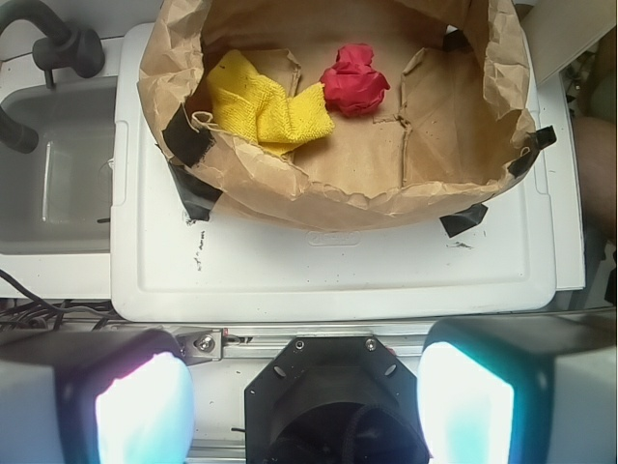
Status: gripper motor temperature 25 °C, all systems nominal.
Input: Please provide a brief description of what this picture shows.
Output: The picture shows an open brown paper bag holding a yellow cloth and a crumpled red item, set on a white lid beside a grey sink, with parts of a gripper in the foreground.
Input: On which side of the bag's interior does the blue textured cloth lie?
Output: The left side, but the cloth is yellow.
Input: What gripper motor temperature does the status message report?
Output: The reported gripper motor temperature is 25 °C.
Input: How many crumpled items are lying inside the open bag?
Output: There are two crumpled items inside the bag.
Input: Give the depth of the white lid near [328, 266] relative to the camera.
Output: It's about 28.8 centimeters away.
